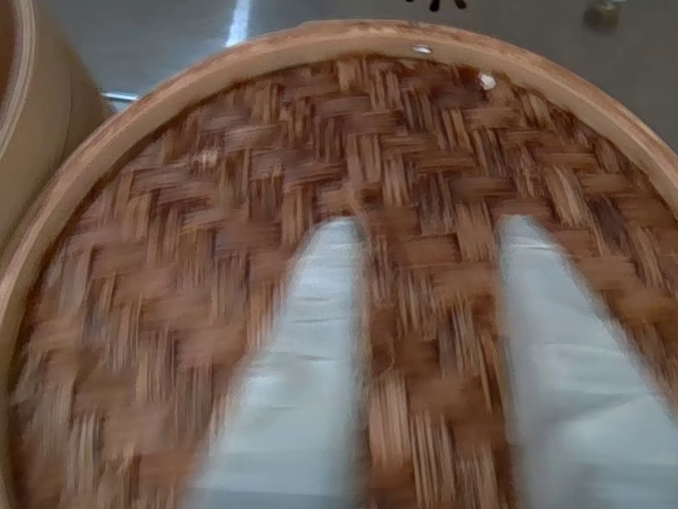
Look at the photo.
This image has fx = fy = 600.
Of pixel (58, 479) and pixel (45, 209), which one is farther from the camera?
Answer: pixel (45, 209)
What distance separates pixel (230, 9) from the camera? Answer in mm.
Answer: 503
Which lies at a shorter distance from the camera: pixel (530, 186) or pixel (638, 55)?
Answer: pixel (530, 186)
How far off is pixel (470, 420) from whoever took this picture? Answer in mm.
Answer: 190
Find the depth of pixel (659, 65). Answer in mm.
Answer: 441
How far is pixel (58, 479) located from pixel (638, 55)? Answer in mm.
Answer: 469
